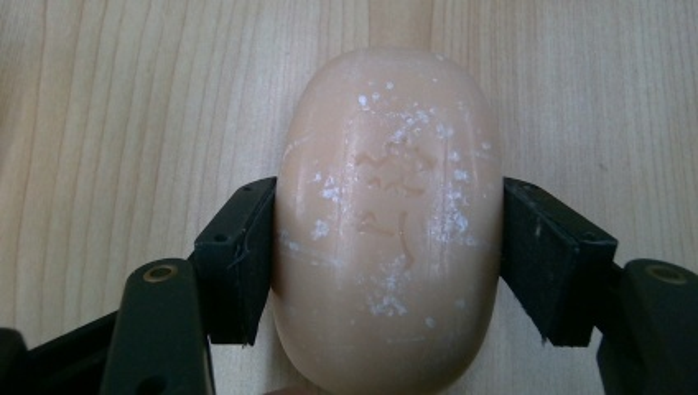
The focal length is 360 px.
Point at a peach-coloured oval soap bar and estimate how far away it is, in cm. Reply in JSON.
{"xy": [389, 209], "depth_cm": 7.4}
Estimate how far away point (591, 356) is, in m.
0.102
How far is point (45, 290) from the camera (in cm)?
10.8
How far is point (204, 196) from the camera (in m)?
0.112
